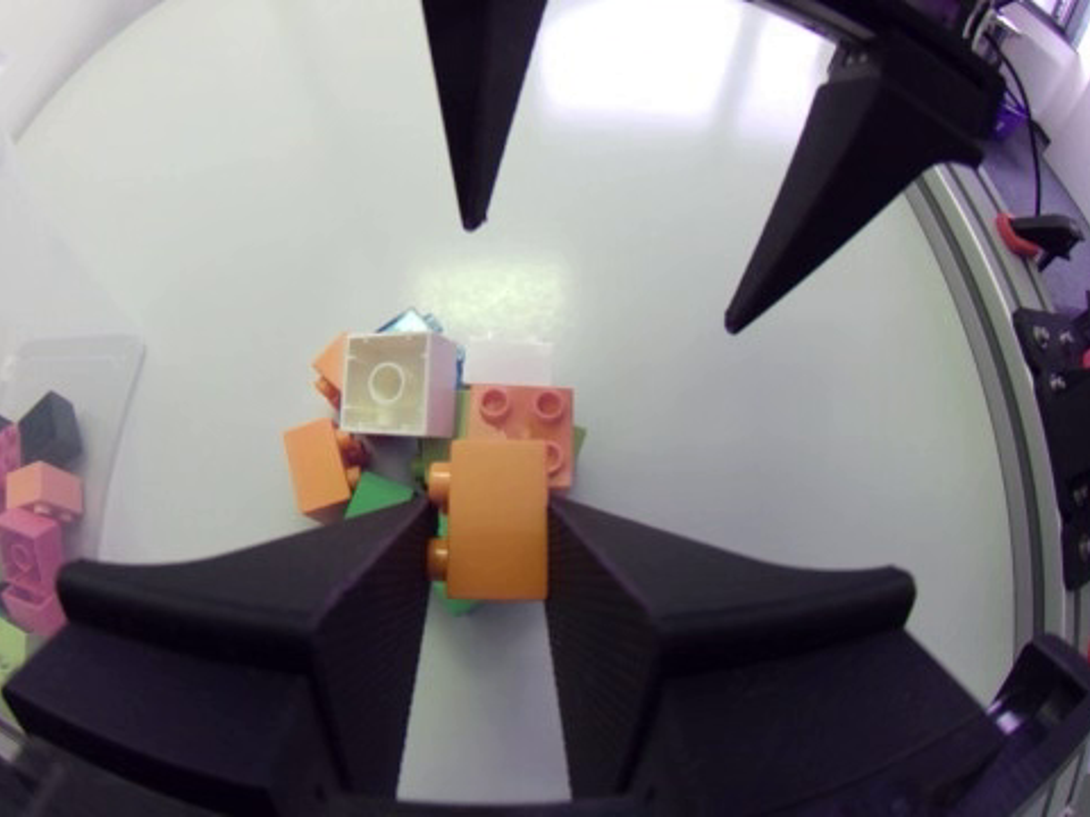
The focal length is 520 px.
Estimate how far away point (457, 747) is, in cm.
15.1
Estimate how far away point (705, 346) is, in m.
0.215
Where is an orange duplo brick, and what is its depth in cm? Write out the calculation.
Pixel: (489, 557)
Opposite edges: (487, 441), (487, 600)
Apparent size = 600 - 441 = 159 px
Real size: about 3.2 cm
Depth = focal length * real size / apparent size = 520 * 3.2 / 159 = 10.5 cm
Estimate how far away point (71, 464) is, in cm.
17.2
